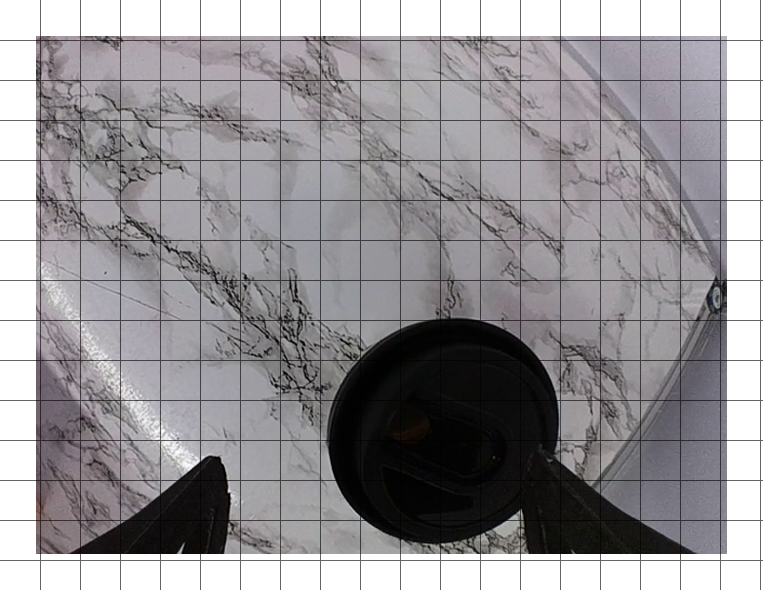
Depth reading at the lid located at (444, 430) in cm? 11.5 centimetres, roughly.
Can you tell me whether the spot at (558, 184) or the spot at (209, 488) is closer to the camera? The closer one is the spot at (209, 488).
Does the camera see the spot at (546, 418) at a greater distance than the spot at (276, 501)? no
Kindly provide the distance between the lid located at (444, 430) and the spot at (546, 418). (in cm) About 3.8 centimetres.
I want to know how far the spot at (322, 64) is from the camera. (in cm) Depth: 24.1 centimetres.
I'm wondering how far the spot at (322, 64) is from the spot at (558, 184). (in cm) About 20.4 centimetres, straight-line.
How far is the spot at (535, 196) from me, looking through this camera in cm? Estimated at 25.9 centimetres.
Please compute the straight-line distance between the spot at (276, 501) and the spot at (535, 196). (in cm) Close to 28.9 centimetres.
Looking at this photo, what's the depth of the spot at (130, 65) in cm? Estimated at 21.9 centimetres.
